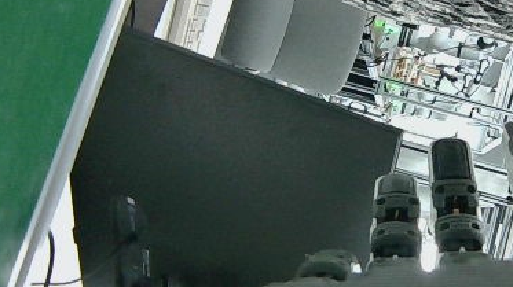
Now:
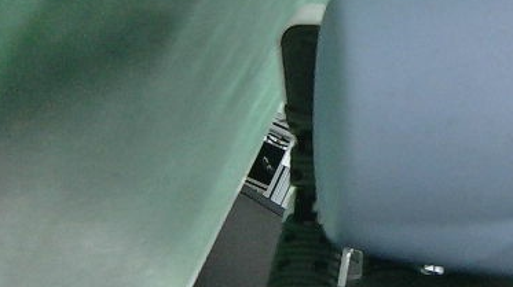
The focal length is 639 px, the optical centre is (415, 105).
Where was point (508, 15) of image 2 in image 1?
out of view
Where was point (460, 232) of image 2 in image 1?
out of view
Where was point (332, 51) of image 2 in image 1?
out of view
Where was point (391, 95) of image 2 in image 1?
out of view
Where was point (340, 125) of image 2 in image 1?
out of view
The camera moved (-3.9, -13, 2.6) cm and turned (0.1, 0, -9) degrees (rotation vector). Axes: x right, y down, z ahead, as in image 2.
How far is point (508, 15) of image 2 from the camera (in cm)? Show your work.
Match in image 1: out of view, so can't triangulate
Depth ≈ 10.4 cm
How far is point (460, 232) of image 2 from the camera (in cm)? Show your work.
Match in image 1: out of view, so can't triangulate
Depth ≈ 10.9 cm
